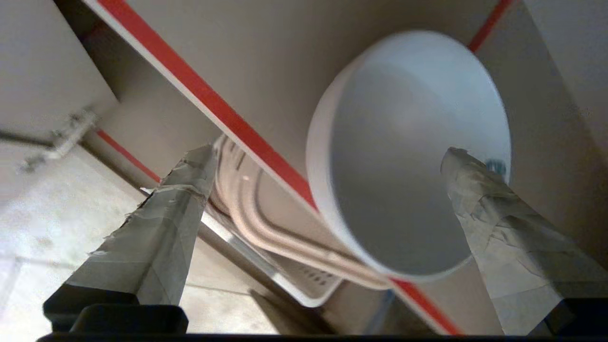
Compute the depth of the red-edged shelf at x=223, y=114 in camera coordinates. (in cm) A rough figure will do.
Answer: about 17 centimeters
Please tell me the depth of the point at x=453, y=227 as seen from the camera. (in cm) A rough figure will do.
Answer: about 17 centimeters
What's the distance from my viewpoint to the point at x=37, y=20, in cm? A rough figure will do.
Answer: about 20 centimeters
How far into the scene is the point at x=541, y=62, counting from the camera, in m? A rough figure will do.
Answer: about 0.28 meters
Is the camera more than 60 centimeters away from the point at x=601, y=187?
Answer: no
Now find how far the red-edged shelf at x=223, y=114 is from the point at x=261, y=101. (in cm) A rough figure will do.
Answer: about 2 centimeters
